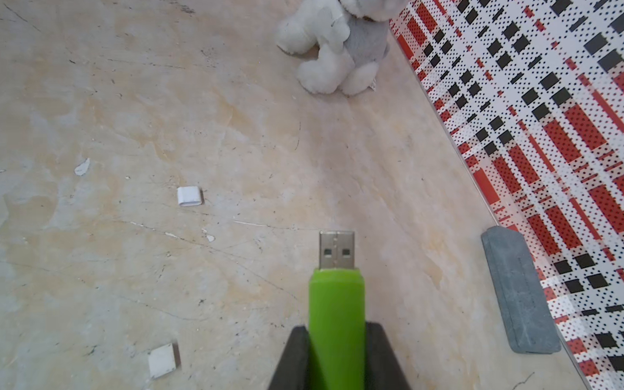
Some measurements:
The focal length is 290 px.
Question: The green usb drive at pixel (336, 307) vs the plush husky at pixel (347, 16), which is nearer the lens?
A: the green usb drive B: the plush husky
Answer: A: the green usb drive

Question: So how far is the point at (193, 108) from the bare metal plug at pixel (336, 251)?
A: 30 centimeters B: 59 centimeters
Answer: A: 30 centimeters

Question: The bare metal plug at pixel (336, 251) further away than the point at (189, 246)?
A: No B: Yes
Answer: A: No

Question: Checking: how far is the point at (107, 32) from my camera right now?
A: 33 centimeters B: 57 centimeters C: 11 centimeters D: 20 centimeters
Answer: A: 33 centimeters

